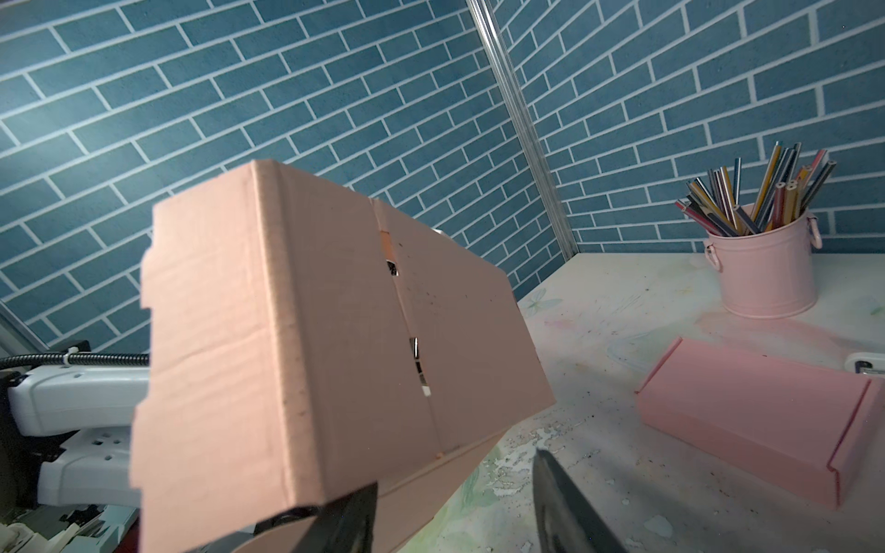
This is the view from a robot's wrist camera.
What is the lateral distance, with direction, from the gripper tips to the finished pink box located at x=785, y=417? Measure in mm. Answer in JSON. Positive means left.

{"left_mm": -294}

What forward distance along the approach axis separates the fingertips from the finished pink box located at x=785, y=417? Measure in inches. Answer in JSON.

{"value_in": 5}

